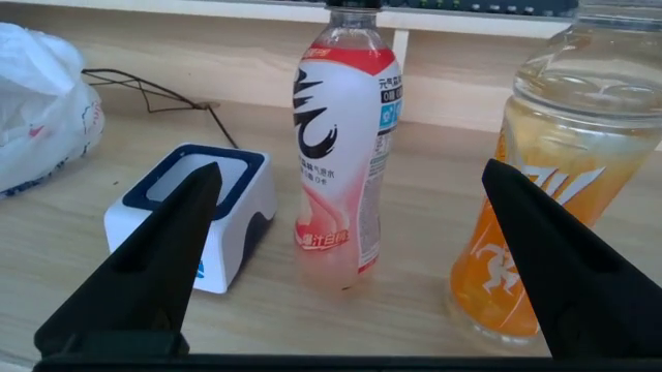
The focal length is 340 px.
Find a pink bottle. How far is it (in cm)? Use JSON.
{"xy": [347, 155], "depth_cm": 18.9}
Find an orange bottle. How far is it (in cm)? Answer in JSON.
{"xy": [500, 256], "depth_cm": 19.5}
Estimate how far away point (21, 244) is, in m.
0.29
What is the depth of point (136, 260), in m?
0.08
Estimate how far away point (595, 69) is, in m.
0.14
